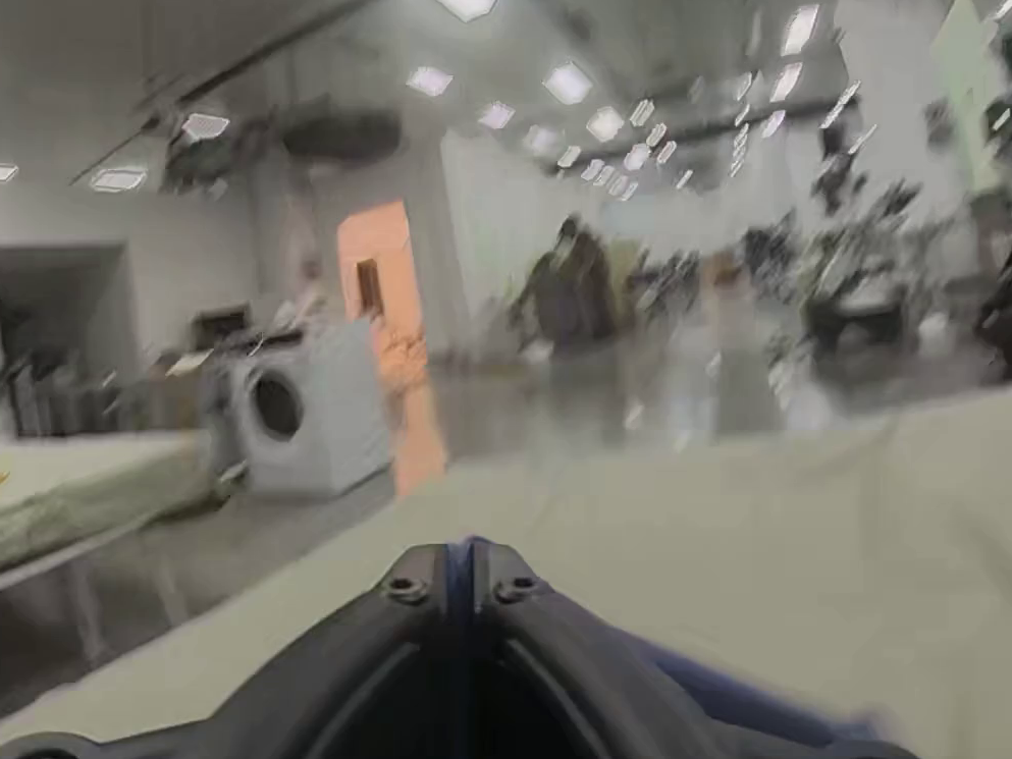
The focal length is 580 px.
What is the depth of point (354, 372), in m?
2.952
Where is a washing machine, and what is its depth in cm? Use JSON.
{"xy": [312, 422], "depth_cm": 269.1}
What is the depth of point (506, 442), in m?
3.447
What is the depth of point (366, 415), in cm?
299.8
